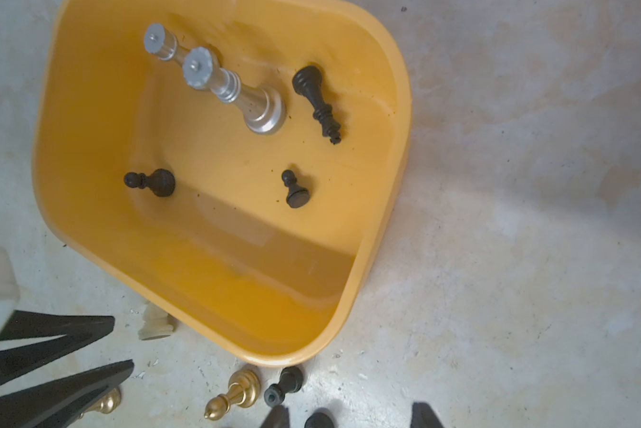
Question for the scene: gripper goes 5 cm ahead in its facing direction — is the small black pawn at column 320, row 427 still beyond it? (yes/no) Yes
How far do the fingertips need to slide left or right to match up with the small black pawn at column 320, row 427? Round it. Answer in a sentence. The arm's lateral step to align the jaws with the small black pawn at column 320, row 427 is 2 cm left.
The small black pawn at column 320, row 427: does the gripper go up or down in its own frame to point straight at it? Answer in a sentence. In the tool frame, pointing straight at the small black pawn at column 320, row 427 requires the gripper to move down.
